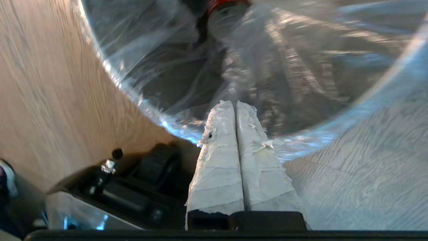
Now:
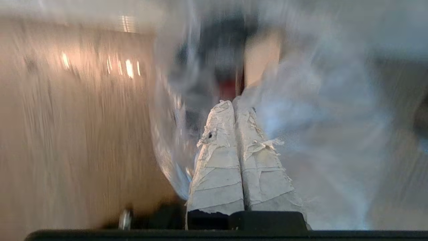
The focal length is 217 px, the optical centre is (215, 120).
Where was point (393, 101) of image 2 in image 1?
out of view
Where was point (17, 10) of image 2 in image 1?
out of view
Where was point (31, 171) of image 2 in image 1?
[21, 101]
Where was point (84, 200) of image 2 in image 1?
[79, 133]
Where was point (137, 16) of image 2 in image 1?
out of view
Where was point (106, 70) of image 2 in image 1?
out of view
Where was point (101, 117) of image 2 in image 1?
[75, 36]
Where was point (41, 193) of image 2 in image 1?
[38, 124]
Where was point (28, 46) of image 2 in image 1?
out of view
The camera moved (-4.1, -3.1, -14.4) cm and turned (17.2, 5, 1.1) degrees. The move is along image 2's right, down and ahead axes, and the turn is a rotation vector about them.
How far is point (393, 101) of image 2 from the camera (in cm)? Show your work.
Match in image 1: out of view, so can't triangulate
Depth ≈ 51.2 cm
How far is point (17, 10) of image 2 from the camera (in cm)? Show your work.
Match in image 1: out of view, so can't triangulate
Depth ≈ 71.2 cm
